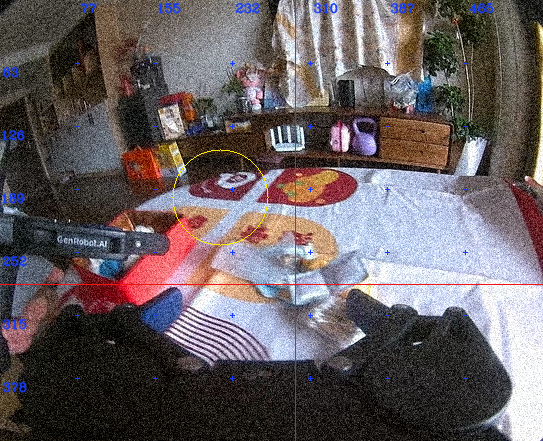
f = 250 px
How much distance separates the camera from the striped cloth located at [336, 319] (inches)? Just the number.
10.3

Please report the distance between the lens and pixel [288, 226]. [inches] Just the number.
18.7

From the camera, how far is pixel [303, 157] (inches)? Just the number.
80.5

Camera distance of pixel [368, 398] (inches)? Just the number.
1.7

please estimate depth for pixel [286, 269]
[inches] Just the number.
13.3

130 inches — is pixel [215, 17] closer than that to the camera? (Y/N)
Y

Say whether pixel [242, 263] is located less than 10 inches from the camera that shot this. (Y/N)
N

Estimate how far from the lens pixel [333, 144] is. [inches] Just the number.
65.4

